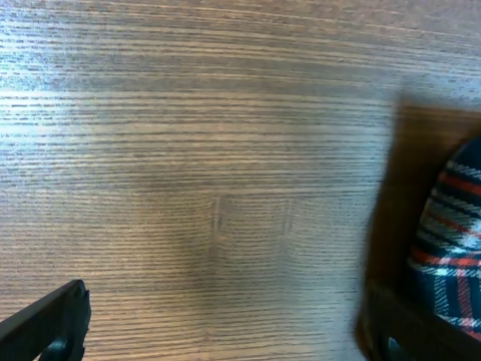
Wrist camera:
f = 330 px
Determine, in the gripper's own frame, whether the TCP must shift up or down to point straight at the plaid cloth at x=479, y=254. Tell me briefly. Move the gripper down.
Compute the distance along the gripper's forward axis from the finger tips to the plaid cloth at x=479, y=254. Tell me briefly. 56 millimeters in the pointing direction.
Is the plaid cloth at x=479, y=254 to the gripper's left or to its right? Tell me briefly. Right, no doubt.
